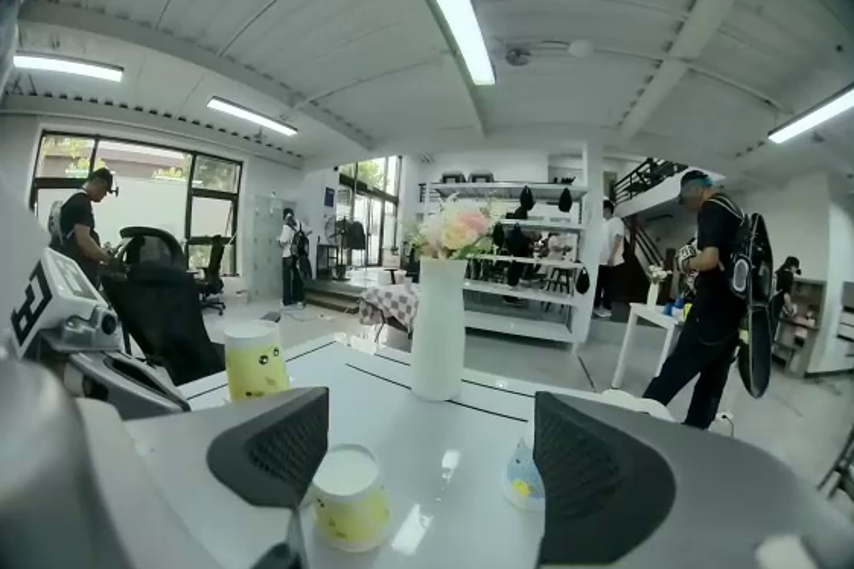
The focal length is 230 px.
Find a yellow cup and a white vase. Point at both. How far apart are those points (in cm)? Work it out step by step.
Yellow cup: at (343, 464), depth ~ 14.7 cm
White vase: at (440, 321), depth ~ 35.7 cm
Difference across the image ~ 11.7 cm
Depth difference = 35.7 - 14.7 = 21.0 cm
Straight-line distance = sqrt(difference across the image**2 + depth difference**2) = sqrt(11.7**2 + 21.0**2) = 24.0 cm
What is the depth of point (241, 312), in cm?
284.7
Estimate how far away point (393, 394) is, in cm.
37.2
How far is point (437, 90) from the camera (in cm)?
221.2
